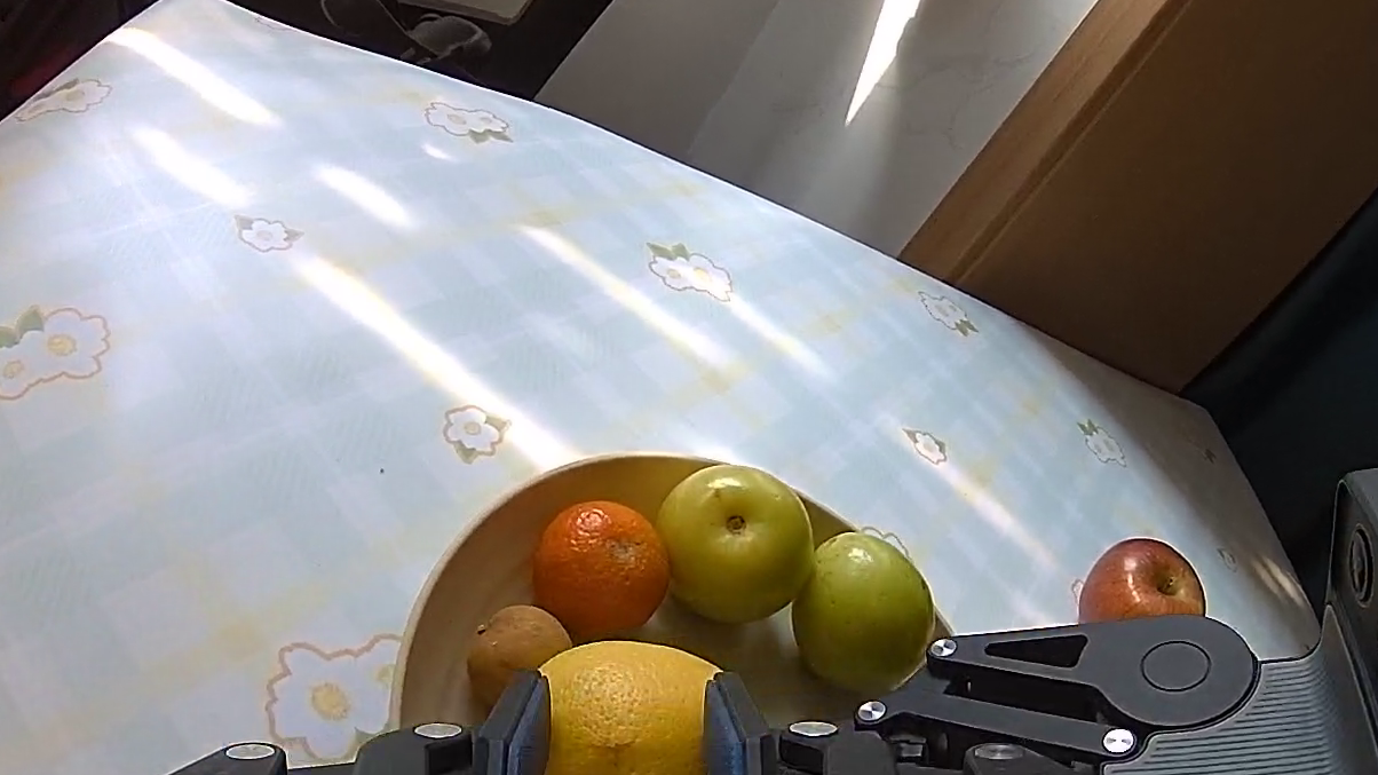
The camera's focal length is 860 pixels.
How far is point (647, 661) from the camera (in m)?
0.17
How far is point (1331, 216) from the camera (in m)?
0.51
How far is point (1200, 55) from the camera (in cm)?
41.6
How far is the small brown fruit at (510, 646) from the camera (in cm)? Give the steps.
Real size ≈ 2.6 cm
Edges: (469, 678), (551, 616)
Size in pixels = sqrt((551 - 469)^2 + (678 - 616)^2) = 103 px
Depth = focal length * real size / size in pixels = 860 * 2.6 / 103 = 21.7 cm
